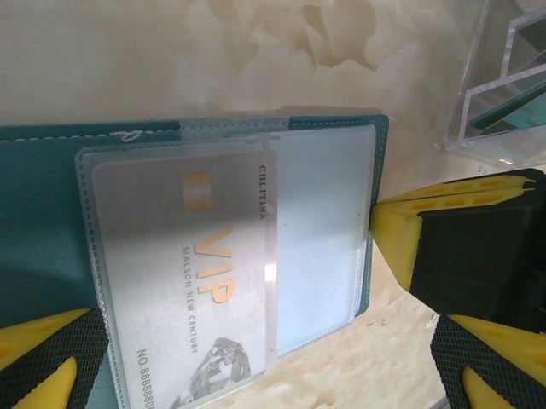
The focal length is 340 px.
As seen in the photo, which lies farther from the camera: point (218, 128) or point (78, 369)? Return JSON.
=> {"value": "point (218, 128)"}
For this photo, is point (220, 168) or point (368, 379) closer to the camera? Return JSON.
=> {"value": "point (220, 168)"}
Guess how far the credit card at (183, 281) is from the lens. Answer in centimeters. No need to be exact. Return JSON.
=> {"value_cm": 11}
Say which is nearer to the lens: point (217, 120) or point (345, 62). Return JSON.
=> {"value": "point (217, 120)"}
I want to know how far point (103, 392) is from the camera. Answer in centimeters. No need to be exact. Return JSON.
=> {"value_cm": 10}
